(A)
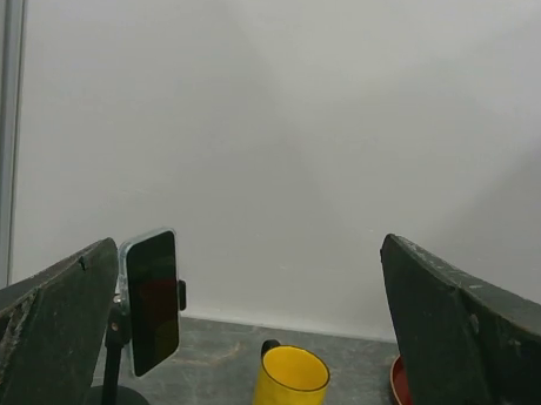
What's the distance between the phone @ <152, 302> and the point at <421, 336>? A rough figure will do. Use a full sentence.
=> The segment joining the phone @ <152, 302> and the point at <421, 336> has a length of 39 centimeters.
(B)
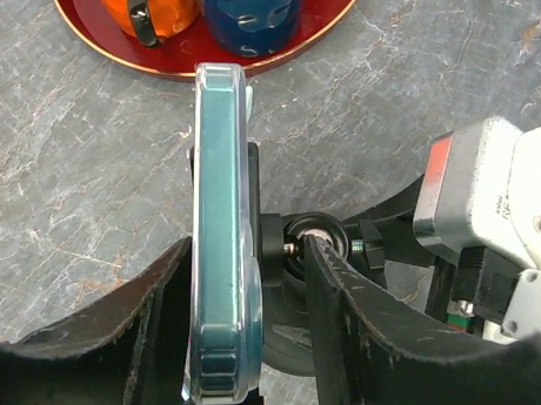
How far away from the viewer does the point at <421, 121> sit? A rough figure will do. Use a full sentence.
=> The point at <421, 121> sits 37 centimeters from the camera.
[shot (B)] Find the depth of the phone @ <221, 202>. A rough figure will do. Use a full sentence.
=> From the look of it, the phone @ <221, 202> is 9 centimeters from the camera.
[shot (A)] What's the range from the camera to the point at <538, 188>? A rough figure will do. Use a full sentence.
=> The camera is separated from the point at <538, 188> by 84 centimeters.
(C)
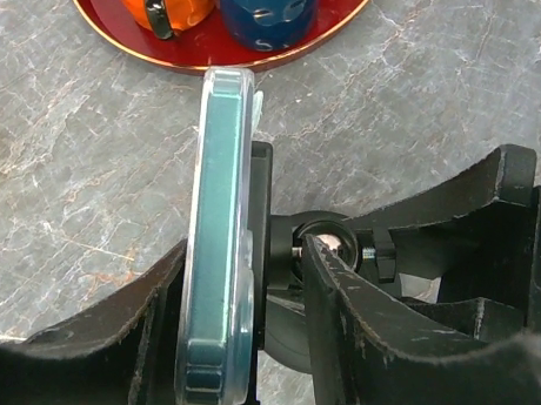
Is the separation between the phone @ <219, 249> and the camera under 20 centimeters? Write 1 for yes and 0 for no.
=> 1
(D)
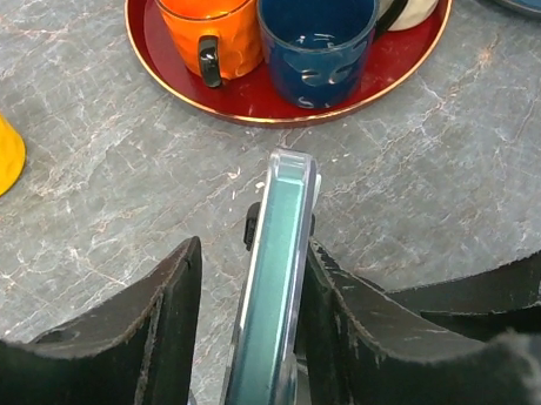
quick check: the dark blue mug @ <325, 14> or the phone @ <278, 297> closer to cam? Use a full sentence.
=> In this photo, of the dark blue mug @ <325, 14> and the phone @ <278, 297>, the one closer to the camera is the phone.
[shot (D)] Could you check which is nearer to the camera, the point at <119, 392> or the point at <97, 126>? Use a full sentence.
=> Of the point at <119, 392> and the point at <97, 126>, the shallower in depth is the point at <119, 392>.
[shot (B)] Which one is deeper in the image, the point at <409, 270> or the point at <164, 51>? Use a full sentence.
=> Measured from the camera, the farther of the point at <164, 51> and the point at <409, 270> is the point at <164, 51>.
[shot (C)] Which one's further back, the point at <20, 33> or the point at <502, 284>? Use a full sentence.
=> Comparing how far the point at <20, 33> and the point at <502, 284> are from the camera, the farther is the point at <20, 33>.
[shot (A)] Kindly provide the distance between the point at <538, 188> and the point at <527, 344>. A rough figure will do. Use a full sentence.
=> The point at <538, 188> and the point at <527, 344> sit about 89 centimeters from each other.
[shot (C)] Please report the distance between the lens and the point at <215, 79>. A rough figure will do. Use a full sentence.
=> The estimated depth of the point at <215, 79> from the camera is 11 centimeters.
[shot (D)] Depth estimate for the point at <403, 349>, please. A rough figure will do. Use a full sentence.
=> From where the picture was taken, the point at <403, 349> is about 7 centimeters away.
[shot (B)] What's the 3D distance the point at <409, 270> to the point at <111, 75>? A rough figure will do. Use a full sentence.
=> As the crow flies, the point at <409, 270> to the point at <111, 75> is 29 centimeters.
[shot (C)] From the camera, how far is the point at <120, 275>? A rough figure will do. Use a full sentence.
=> Looking through the camera, the point at <120, 275> is about 35 centimeters away.
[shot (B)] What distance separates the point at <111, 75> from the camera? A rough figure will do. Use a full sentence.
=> The point at <111, 75> lies at roughly 39 centimeters from the camera.
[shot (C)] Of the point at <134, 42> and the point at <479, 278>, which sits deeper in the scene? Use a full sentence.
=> From the camera's viewpoint, the farther of the point at <134, 42> and the point at <479, 278> is the point at <134, 42>.
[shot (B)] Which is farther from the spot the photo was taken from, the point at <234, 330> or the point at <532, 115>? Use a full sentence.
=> Depth comparison of the point at <234, 330> and the point at <532, 115>: the farther is the point at <532, 115>.
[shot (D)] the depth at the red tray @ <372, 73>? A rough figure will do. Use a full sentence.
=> The red tray @ <372, 73> has a depth from the camera of 40 centimeters.
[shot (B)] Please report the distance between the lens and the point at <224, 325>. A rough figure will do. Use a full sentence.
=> Looking through the camera, the point at <224, 325> is about 9 centimeters away.
